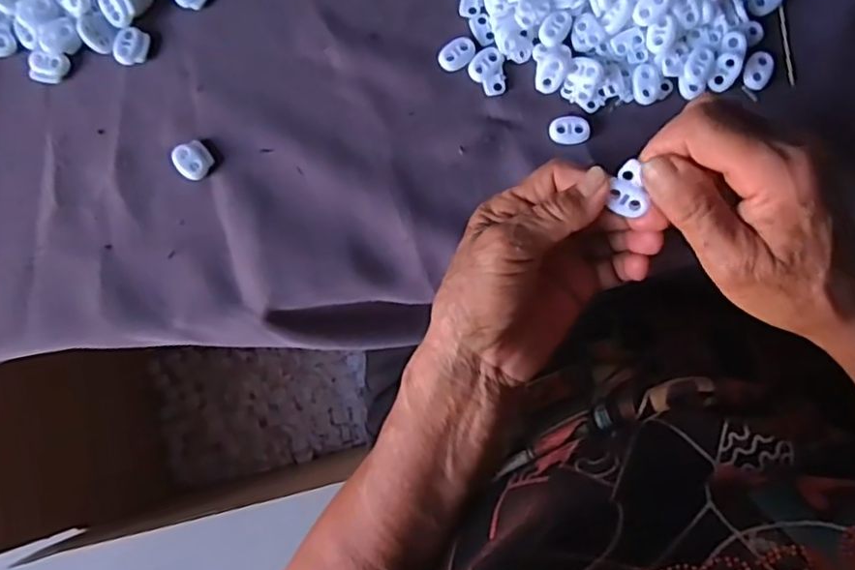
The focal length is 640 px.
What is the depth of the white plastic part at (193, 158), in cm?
36.2
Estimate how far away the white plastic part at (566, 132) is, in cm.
36.3
